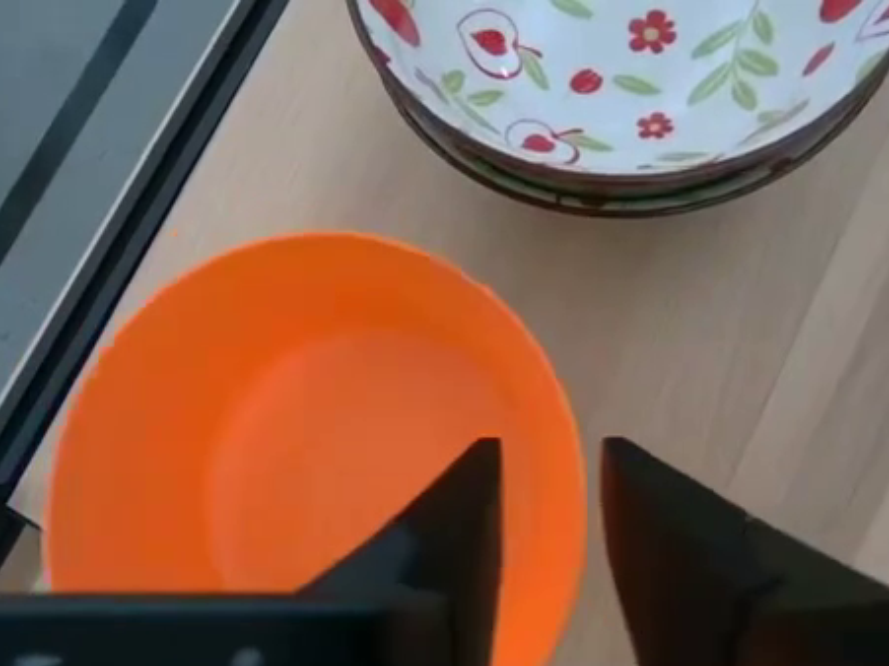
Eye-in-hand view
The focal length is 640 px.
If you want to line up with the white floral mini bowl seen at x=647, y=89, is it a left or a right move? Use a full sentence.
With respect to the fingers, the white floral mini bowl seen at x=647, y=89 is located on the right.
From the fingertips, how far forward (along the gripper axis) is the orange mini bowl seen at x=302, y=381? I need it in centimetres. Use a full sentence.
Along the gripper's pointing direction, the orange mini bowl seen at x=302, y=381 lies ahead of the fingertips by 10.4 centimetres.
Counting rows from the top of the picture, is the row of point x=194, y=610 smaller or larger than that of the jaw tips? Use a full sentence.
The row number is larger for point x=194, y=610.
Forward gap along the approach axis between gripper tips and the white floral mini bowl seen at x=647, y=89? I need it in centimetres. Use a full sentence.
Measured along the approach axis, the fingertips are short of the white floral mini bowl seen at x=647, y=89 by 9.4 centimetres.
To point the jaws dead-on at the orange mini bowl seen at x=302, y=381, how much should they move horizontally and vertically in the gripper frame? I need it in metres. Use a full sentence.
The in-plane displacement from the gripper axis to the orange mini bowl seen at x=302, y=381 amounts to 0.077 metres to the left and 0.025 metres down.
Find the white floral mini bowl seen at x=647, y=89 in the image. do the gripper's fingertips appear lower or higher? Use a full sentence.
In the image, the gripper's fingertips appear lower than the white floral mini bowl seen at x=647, y=89.
